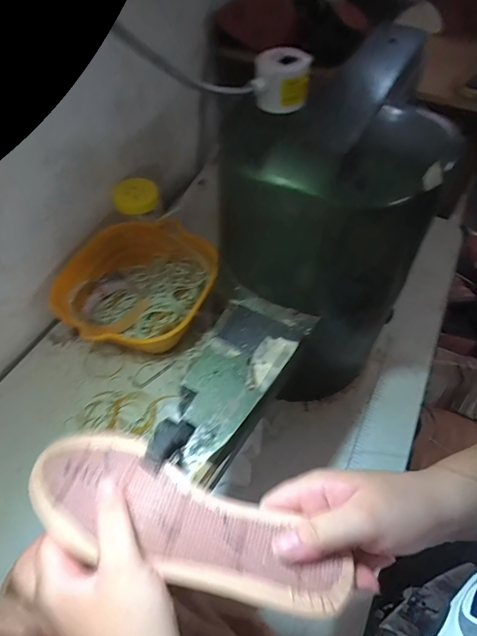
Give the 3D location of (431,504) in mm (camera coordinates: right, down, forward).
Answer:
(129, 125, 253)

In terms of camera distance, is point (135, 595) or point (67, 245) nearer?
point (135, 595)

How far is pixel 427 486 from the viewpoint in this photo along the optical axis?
0.870 ft

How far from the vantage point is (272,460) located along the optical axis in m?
0.456

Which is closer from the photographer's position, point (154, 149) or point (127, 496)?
point (127, 496)

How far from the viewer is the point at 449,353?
1060 mm

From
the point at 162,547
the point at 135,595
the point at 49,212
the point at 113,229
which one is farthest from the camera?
the point at 113,229

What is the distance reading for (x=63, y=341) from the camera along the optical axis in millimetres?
553

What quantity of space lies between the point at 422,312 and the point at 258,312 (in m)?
0.303

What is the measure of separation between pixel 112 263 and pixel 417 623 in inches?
22.75

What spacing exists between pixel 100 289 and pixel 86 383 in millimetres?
130

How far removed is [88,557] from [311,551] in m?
0.142

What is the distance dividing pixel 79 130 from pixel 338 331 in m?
0.445

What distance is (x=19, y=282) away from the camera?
1.609ft

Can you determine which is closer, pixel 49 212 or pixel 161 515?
pixel 161 515

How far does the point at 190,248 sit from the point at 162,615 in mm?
458

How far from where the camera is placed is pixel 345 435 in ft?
1.581

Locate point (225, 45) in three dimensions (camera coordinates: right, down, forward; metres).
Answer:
(-0.022, -0.457, 0.636)

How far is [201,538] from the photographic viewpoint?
0.252 metres

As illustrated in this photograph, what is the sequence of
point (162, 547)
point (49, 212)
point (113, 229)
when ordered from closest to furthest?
point (162, 547)
point (49, 212)
point (113, 229)

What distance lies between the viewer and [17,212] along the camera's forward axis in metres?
0.454

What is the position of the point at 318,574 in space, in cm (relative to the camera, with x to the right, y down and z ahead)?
(5.1, 16.3, 24.1)

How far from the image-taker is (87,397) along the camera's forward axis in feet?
1.669
